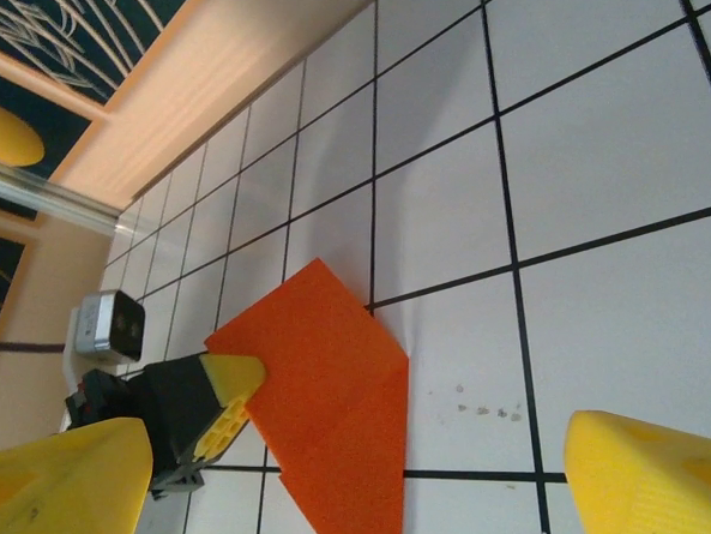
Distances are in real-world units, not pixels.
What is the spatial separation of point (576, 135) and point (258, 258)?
0.925ft

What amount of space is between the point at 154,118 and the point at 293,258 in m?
0.389

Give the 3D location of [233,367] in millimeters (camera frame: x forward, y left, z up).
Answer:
(281, 73, -60)

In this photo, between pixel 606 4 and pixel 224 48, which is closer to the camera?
pixel 606 4

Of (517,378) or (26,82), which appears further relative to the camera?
(26,82)

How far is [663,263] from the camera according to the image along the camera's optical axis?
199mm

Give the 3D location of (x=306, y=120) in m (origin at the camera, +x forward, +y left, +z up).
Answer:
(0.453, 0.047, 0.140)

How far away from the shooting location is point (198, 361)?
0.901 feet

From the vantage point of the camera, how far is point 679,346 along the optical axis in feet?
0.611

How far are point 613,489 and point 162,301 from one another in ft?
1.813

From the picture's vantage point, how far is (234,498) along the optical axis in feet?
1.135

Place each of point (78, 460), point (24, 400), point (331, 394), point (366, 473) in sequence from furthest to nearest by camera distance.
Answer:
point (24, 400) → point (331, 394) → point (366, 473) → point (78, 460)

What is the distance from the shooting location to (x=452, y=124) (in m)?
0.313

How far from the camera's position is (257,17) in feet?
1.619

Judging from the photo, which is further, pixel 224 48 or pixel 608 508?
pixel 224 48

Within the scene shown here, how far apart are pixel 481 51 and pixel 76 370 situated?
32.7cm

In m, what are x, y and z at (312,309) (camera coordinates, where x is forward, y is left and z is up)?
(0.306, 0.028, -0.027)

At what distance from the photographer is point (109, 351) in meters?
0.290

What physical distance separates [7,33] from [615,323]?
0.670 meters

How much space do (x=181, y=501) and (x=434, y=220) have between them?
316 mm

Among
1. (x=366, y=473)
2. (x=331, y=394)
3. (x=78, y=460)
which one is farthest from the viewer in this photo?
(x=331, y=394)

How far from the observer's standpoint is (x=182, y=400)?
0.265 meters

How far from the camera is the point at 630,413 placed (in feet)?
0.624
